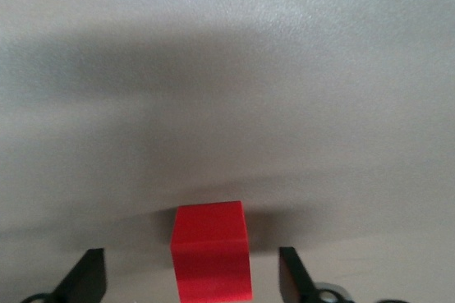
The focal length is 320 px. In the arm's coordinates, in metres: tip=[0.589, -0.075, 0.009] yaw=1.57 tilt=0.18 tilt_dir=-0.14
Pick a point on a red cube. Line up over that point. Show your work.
Red cube: at (209, 250)
Going straight down, the gripper lands at: (192, 255)
Error right in the image ≈ 0.010 m
Error up in the image ≈ 0.015 m
Image right, in the arm's axes = (cos(yaw), sin(yaw)) = (cos(1.57), sin(1.57)) = (0.001, 1.000)
Image up, in the arm's axes = (-sin(yaw), cos(yaw)) = (-1.000, 0.001)
Move = error right × image right + error up × image up = 0.010 × (0.001, 1.000) + 0.015 × (-1.000, 0.001) = (-0.015, 0.010) m
Target = tip + move = (0.589, -0.075) + (-0.015, 0.010) = (0.574, -0.065) m
Length of the move = √((-0.015)² + 0.010²) = 0.018 m
Lined up already (within 0.02 m)? 0.018 < 0.02, so yes
